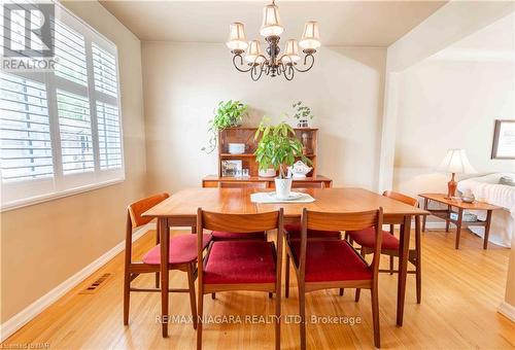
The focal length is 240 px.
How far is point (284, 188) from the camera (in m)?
1.80
